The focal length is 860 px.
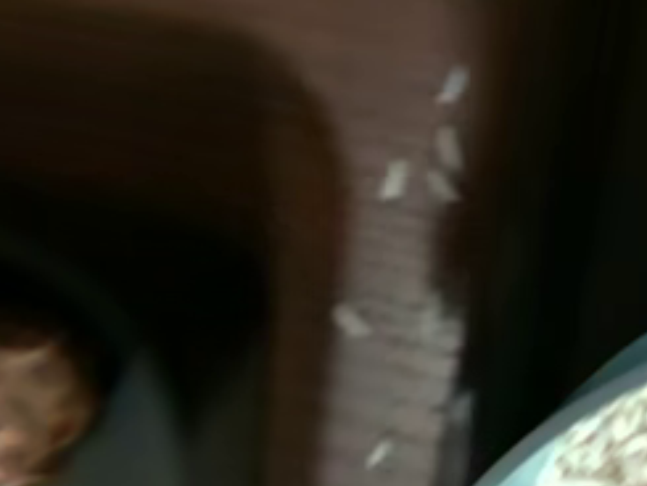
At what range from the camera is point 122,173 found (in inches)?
5.83

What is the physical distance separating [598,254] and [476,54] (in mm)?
33

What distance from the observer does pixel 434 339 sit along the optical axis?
0.442 feet

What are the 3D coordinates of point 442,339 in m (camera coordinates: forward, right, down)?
(0.134, 0.019, 0.015)

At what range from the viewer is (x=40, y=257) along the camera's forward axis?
0.16m

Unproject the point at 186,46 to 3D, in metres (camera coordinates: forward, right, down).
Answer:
(0.138, -0.020, -0.029)

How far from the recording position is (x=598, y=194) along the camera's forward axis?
4.66 inches

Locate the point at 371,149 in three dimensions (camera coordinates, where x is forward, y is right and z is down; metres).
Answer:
(0.131, 0.008, -0.014)

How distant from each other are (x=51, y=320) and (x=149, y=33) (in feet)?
0.16

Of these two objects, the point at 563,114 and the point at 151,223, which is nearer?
the point at 563,114

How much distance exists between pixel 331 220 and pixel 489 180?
26 millimetres

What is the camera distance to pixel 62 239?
155mm

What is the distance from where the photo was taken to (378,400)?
0.14 metres

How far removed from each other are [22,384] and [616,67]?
0.10 metres

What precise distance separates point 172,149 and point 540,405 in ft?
0.23

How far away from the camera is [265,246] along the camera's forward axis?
142 mm

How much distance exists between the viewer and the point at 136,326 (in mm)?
154

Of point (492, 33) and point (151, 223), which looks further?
point (151, 223)

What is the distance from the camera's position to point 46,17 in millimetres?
145

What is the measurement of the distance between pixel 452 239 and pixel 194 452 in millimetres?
62

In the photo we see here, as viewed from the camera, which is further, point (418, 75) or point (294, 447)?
point (294, 447)
